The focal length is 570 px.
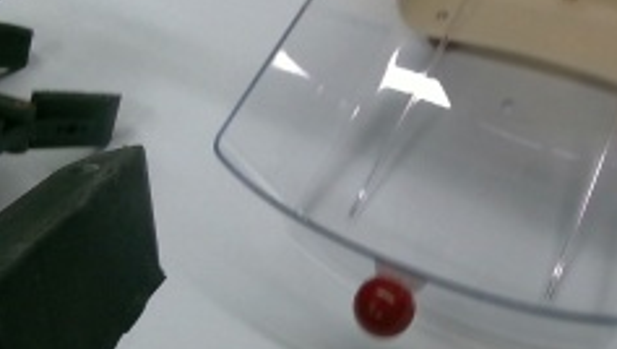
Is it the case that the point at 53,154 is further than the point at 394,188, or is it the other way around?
the point at 53,154

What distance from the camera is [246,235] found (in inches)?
8.91

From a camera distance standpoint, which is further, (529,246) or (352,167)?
(352,167)

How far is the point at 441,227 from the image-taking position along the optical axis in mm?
205

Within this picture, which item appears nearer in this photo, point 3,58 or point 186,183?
point 186,183

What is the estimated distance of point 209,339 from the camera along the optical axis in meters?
0.205

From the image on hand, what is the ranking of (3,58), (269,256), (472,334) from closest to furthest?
(472,334) → (269,256) → (3,58)

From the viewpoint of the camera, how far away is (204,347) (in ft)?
0.669

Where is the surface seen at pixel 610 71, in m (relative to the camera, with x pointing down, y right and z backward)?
(-0.042, 0.125, -0.218)

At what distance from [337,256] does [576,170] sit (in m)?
0.095

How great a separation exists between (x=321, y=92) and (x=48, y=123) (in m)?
0.113

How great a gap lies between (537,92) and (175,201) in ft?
0.521

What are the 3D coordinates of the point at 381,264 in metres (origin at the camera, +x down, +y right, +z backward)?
(0.032, 0.026, -0.201)

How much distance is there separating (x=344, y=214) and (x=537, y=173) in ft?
0.247

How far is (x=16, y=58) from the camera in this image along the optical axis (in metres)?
0.320

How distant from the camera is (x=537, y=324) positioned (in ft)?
0.580

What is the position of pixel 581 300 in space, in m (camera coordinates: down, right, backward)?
(0.041, 0.088, -0.177)

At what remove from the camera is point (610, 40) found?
8.87 inches

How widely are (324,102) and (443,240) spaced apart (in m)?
0.089

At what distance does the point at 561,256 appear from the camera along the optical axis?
0.187 meters

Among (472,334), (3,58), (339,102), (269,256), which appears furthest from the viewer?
(3,58)

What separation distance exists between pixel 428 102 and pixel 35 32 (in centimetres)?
24.2

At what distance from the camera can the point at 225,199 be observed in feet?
0.783
